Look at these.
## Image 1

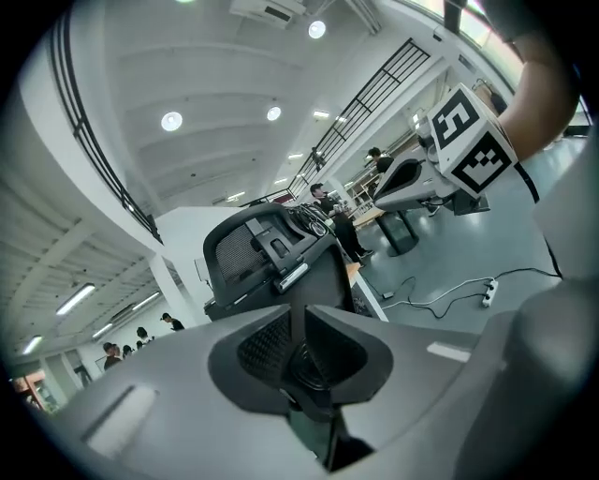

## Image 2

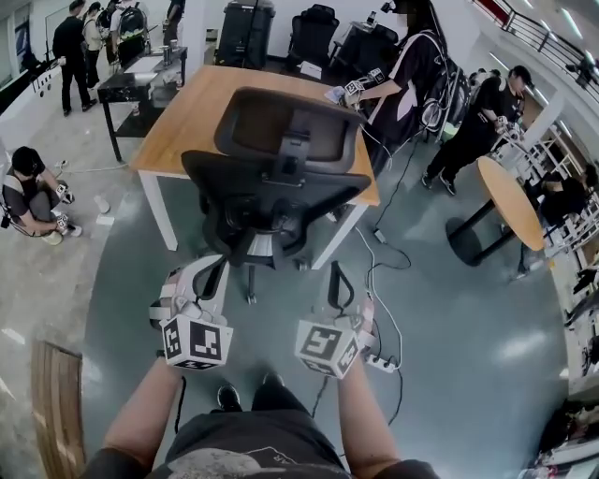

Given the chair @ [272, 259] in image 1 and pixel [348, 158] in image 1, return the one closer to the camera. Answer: chair @ [272, 259] in image 1
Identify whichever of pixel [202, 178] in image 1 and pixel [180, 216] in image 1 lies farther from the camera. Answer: pixel [202, 178] in image 1
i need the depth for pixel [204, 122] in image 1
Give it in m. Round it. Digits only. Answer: 3.4
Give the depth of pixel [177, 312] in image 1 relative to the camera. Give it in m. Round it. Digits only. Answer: 1.8
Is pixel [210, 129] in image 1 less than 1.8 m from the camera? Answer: No
